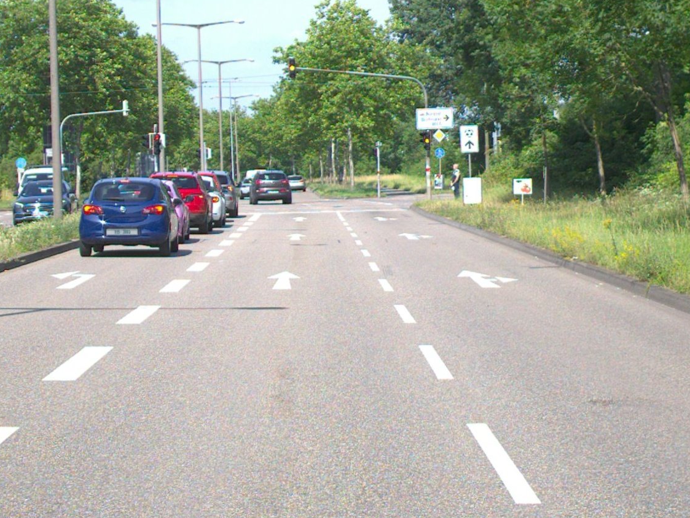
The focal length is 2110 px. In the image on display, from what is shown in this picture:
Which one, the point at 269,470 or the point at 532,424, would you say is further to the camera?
the point at 532,424

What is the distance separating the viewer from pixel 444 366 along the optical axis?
16974 millimetres

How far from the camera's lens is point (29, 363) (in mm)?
17310

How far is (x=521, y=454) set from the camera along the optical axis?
11.7 meters

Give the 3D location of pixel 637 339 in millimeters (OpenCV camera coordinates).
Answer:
(2705, 736, 19508)

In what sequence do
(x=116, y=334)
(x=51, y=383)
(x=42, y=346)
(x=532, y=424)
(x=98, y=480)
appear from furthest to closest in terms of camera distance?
1. (x=116, y=334)
2. (x=42, y=346)
3. (x=51, y=383)
4. (x=532, y=424)
5. (x=98, y=480)

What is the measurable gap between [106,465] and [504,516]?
2.62 m

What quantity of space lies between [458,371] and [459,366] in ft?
1.38

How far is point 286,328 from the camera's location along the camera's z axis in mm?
21116

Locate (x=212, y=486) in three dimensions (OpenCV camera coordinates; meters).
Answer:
(-0.67, 1.13, 10.58)

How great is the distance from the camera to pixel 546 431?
12.8 meters

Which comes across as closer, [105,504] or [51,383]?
[105,504]

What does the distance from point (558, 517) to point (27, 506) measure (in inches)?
97.4

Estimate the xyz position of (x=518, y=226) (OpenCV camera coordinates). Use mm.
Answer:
(3903, -731, 47242)

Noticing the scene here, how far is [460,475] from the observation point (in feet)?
36.1

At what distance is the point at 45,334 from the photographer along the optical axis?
801 inches

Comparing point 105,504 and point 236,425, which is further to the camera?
point 236,425

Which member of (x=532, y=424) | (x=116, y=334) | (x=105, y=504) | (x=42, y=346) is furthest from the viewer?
(x=116, y=334)

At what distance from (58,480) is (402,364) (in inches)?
268

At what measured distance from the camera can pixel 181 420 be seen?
13409mm

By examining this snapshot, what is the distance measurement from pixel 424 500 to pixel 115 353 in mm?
8346

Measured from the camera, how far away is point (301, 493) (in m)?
10.4

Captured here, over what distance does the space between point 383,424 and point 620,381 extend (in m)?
3.10
